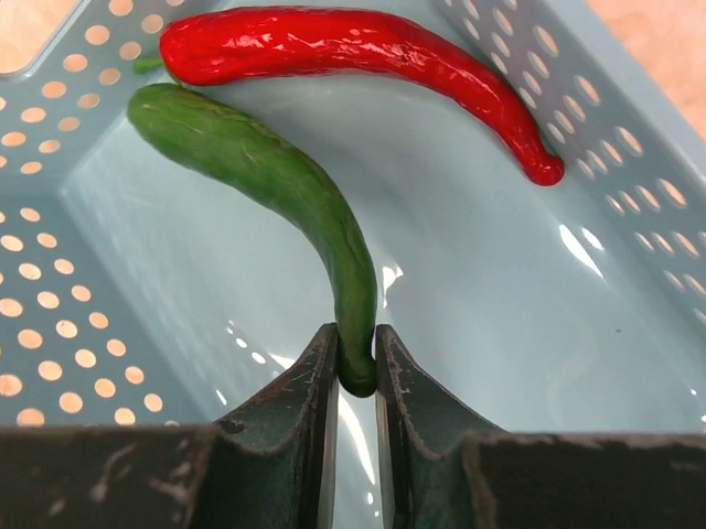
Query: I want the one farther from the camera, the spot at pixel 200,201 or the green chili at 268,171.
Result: spot at pixel 200,201
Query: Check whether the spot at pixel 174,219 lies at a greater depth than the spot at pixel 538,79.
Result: Yes.
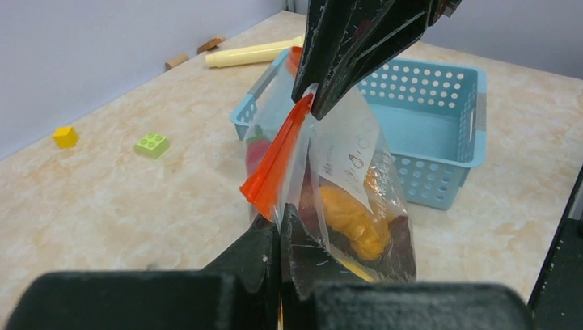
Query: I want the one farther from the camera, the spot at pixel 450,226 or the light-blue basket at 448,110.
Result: light-blue basket at 448,110
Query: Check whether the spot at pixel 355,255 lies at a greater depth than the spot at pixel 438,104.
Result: No.
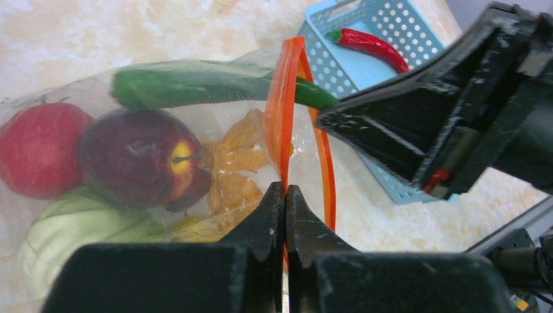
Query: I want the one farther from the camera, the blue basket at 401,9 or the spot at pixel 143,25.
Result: blue basket at 401,9
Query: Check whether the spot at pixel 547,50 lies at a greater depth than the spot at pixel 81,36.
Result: No.
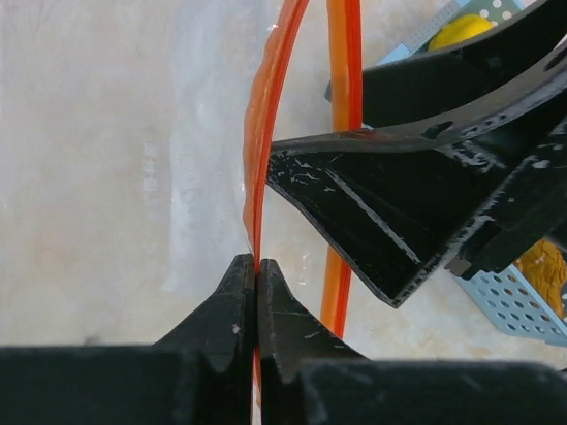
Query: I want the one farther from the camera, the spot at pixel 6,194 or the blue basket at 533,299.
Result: blue basket at 533,299
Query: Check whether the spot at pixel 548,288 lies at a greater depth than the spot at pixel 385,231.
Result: Yes.
